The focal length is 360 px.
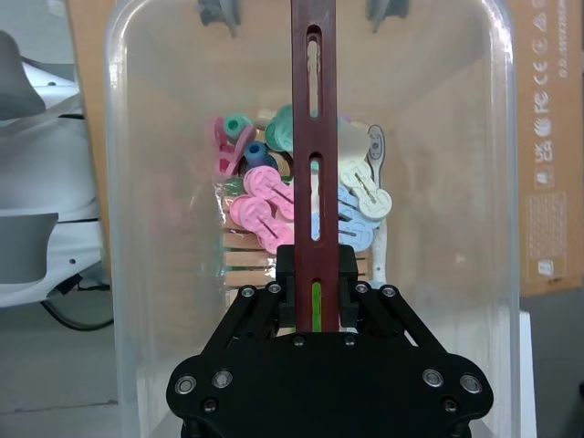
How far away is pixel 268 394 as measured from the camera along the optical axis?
0.105 m

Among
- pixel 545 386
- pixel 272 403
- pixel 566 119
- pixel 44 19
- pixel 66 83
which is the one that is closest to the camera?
pixel 272 403

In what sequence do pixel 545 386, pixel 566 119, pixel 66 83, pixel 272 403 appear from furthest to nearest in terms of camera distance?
pixel 545 386 → pixel 66 83 → pixel 566 119 → pixel 272 403

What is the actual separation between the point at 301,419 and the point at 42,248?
439mm

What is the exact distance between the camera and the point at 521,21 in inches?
18.67

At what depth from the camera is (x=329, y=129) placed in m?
0.152

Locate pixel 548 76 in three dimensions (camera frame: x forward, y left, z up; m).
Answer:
(0.486, -0.355, 0.197)

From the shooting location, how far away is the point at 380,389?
4.12 inches

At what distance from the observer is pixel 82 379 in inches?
36.39

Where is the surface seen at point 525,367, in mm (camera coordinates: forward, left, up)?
(481, -319, -200)

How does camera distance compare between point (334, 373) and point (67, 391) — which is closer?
point (334, 373)

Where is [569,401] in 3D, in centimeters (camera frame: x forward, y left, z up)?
(114.5, -90.1, -58.7)

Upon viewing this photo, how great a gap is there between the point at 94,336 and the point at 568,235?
103.3 centimetres

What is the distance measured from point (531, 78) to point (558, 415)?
1.188 metres

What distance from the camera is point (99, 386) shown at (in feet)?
3.053

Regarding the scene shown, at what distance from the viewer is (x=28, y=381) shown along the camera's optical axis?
0.910 m

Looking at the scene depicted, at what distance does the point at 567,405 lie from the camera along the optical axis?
1145 mm

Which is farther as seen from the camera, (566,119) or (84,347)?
(84,347)

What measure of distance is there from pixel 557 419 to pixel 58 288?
148.0 cm

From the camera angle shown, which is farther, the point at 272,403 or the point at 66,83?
the point at 66,83

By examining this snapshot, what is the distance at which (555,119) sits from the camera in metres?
0.493

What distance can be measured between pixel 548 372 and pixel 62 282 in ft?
4.559

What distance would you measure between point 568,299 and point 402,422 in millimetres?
1334
